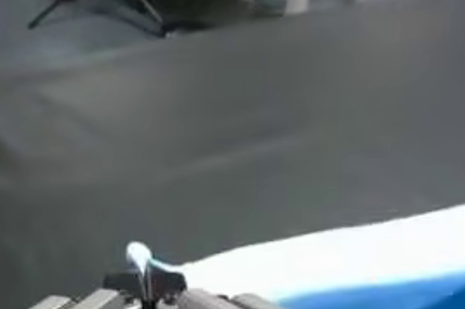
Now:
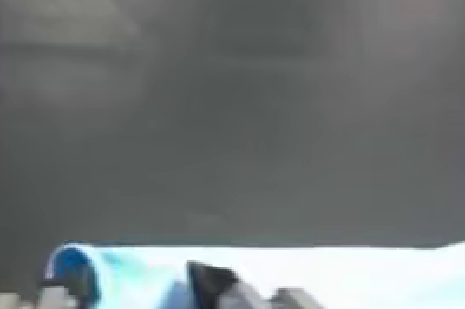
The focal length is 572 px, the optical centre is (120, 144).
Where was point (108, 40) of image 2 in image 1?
[118, 169]
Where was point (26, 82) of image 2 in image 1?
[59, 233]
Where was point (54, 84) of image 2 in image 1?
[83, 228]
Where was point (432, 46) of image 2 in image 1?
[409, 77]
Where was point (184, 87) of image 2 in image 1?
[193, 196]
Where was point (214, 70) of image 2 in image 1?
[215, 169]
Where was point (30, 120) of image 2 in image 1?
[71, 270]
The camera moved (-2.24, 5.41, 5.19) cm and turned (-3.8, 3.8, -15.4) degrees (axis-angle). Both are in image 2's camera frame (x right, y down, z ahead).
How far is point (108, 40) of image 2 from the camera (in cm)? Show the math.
In image 1: (118, 169)
Lens distortion: small
Without the rotation = (118, 169) rotated by (3.8, -3.8, 15.4) degrees = (79, 125)
Parallax in y = 125 − 40 = 85 px
Pixels from centre = 125 − 144 = -19 px
Depth = (focal length × move down − pixels from centre × move ahead) / parallax = (572 × 5.41 − (-19) × 5.19) / 85 = (3094.52 − (-98.61)) / 85 = 3193.13 / 85 = 37.6 cm
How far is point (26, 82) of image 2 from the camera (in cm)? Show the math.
In image 1: (59, 233)
Lens distortion: small
Without the rotation = (59, 233) rotated by (3.8, -3.8, 15.4) degrees = (5, 171)
Parallax in y = 171 − 82 = 89 px
Pixels from centre = 171 − 144 = 27 px
Depth = (focal length × move down − pixels from centre × move ahead) / parallax = (572 × 5.41 − 27 × 5.19) / 89 = (3094.52 − 140.13) / 89 = 2954.39 / 89 = 33.2 cm
